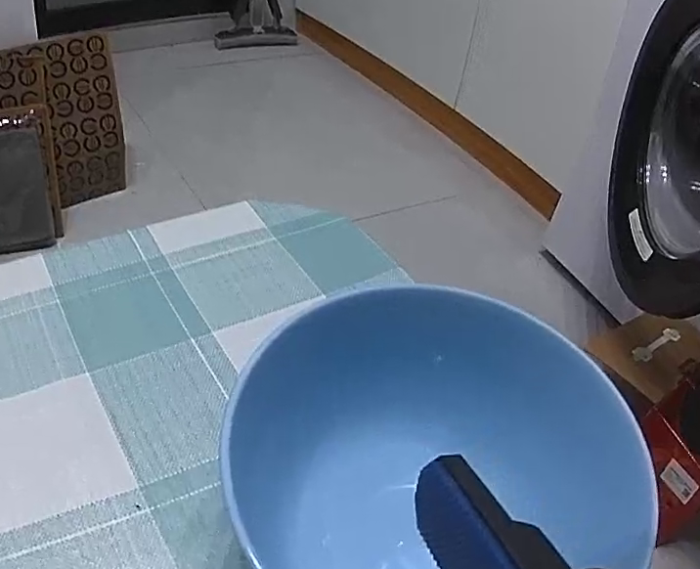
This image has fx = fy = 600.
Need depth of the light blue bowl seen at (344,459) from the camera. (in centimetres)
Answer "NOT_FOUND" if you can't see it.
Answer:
The light blue bowl seen at (344,459) sits about 27.6 centimeters away.
